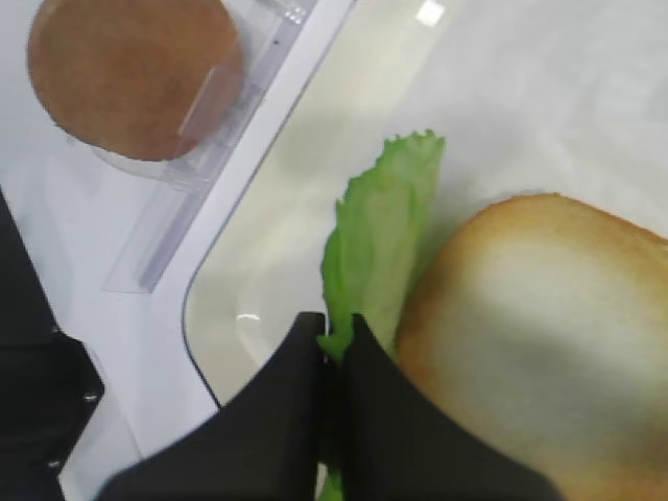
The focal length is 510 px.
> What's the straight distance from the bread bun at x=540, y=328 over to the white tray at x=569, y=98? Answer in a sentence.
The 3D distance between the bread bun at x=540, y=328 and the white tray at x=569, y=98 comes to 7.6 cm.
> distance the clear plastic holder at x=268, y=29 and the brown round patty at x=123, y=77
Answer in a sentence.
Measured in 3D, the distance from the clear plastic holder at x=268, y=29 to the brown round patty at x=123, y=77 is 7.9 cm.
